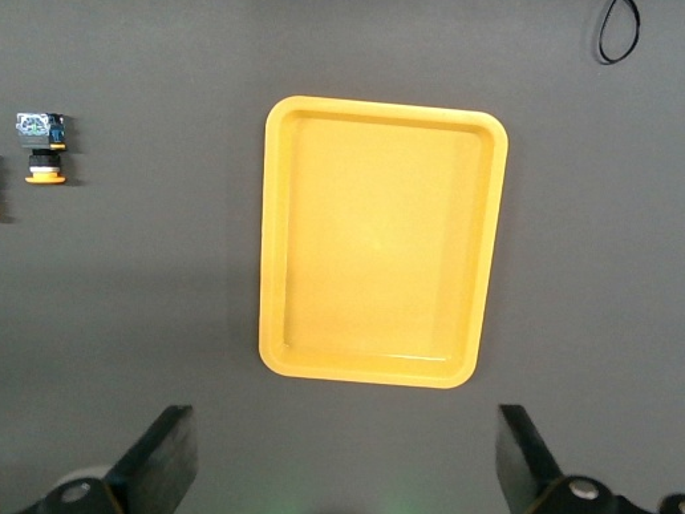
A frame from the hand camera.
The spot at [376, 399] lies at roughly 67.9 cm from the camera.
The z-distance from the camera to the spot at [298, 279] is 63.7 cm.
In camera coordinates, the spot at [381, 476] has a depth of 71.1 cm.
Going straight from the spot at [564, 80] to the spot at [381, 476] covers 55.8 cm.
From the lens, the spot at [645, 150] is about 57.1 cm away.
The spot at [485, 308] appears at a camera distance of 63.6 cm.
